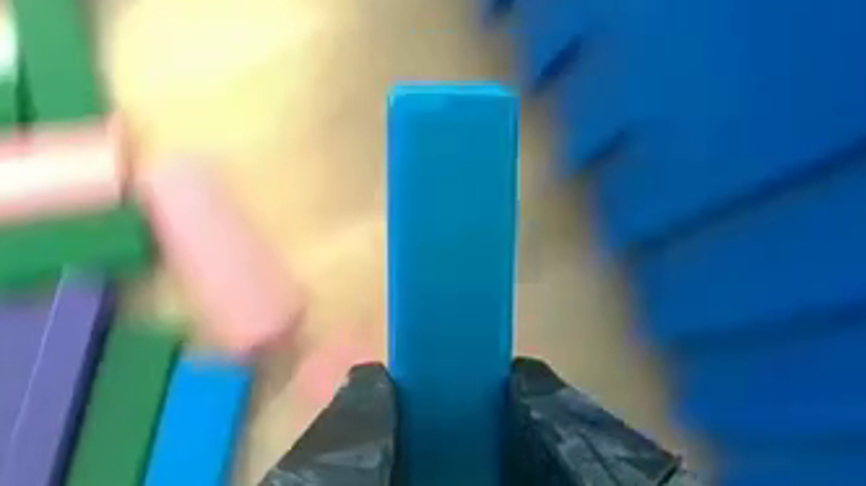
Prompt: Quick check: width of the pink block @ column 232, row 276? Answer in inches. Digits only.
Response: 1.2

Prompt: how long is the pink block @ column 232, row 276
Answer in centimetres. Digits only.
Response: 7.4

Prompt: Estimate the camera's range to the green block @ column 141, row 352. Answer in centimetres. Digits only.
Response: 27.6

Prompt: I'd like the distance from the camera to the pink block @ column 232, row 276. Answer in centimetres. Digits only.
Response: 28.8

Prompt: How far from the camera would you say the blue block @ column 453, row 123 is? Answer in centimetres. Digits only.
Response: 9.4

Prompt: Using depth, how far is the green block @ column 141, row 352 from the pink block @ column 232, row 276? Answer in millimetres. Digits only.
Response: 39

